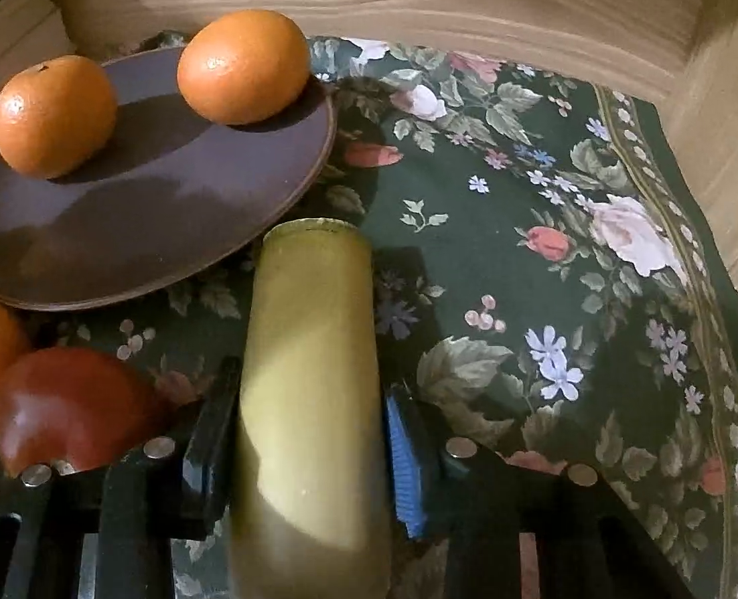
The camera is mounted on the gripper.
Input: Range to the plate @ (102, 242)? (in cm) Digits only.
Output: 13.8
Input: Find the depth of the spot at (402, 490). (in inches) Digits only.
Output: 3.1
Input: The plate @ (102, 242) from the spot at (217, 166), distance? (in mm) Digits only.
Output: 60
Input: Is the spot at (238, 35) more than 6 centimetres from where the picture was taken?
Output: Yes
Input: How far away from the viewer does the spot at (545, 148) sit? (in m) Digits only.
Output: 0.214
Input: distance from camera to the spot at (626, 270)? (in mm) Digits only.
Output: 155
